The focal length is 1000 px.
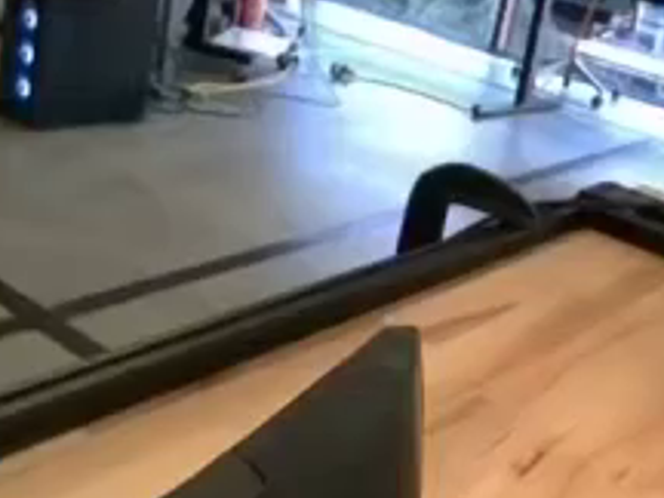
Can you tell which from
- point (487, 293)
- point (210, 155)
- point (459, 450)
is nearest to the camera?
point (459, 450)

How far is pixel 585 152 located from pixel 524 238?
154.52 inches

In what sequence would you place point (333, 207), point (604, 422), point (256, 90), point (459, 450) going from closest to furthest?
point (459, 450) → point (604, 422) → point (333, 207) → point (256, 90)

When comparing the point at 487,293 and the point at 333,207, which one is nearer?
the point at 487,293

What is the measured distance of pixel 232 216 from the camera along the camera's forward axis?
3.071m

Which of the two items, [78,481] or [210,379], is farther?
[210,379]

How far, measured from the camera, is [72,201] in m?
2.977

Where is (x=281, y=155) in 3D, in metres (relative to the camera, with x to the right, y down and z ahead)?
(-0.176, -0.350, 3.723)

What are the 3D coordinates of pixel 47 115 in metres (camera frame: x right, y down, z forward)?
(-0.969, -0.468, 3.565)

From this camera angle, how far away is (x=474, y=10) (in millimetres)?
5123

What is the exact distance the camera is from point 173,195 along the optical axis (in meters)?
3.167

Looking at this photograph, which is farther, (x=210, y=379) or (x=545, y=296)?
(x=545, y=296)

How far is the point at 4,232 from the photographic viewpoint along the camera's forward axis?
271.5cm

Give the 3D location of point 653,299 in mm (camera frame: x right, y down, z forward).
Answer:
(229, 36, 691)

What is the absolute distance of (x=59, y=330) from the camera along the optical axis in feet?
7.398

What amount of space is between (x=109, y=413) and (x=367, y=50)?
495.5 centimetres

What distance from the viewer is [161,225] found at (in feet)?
9.531

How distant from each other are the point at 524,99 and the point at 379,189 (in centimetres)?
177.7

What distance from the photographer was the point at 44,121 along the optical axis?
356.2 centimetres

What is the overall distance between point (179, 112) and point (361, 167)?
0.797 metres

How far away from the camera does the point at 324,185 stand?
345.7 cm

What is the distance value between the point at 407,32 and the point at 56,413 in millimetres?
5094

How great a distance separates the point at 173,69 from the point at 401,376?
4313mm
